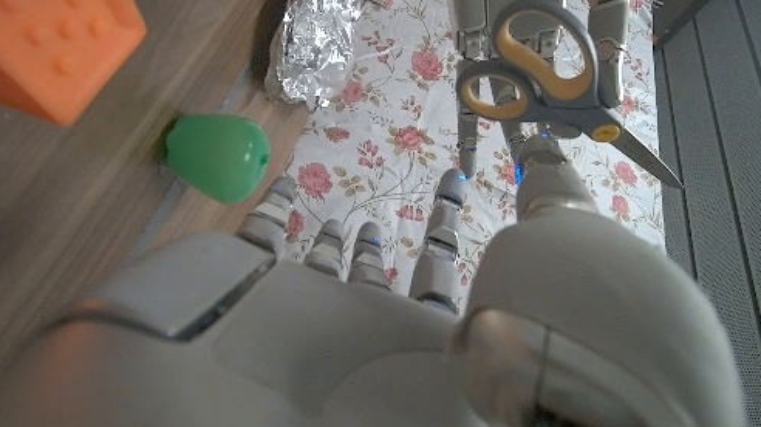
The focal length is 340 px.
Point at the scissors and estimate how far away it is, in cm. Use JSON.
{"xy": [554, 99], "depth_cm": 22.2}
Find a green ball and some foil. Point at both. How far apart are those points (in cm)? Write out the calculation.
Green ball: at (217, 144), depth ~ 27.2 cm
Foil: at (314, 37), depth ~ 44.5 cm
Gap across the image ~ 15.8 cm
Depth gap = 44.5 - 27.2 = 17.3 cm
Distance = sqrt(gap across the image**2 + depth gap**2) = sqrt(15.8**2 + 17.3**2) = 23.4 cm
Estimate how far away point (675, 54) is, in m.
1.96
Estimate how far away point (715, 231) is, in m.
1.44
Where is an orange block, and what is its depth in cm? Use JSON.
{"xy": [25, 16], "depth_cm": 11.2}
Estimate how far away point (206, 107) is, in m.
0.32
